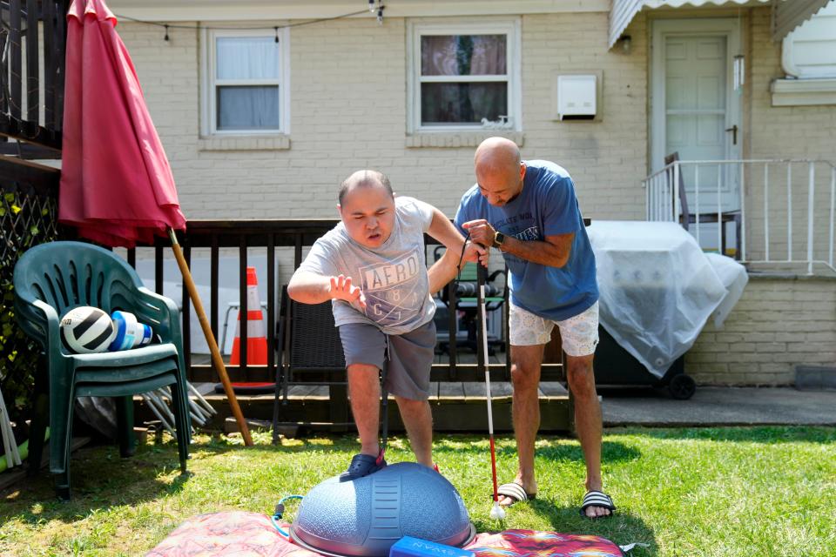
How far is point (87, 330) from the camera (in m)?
3.826
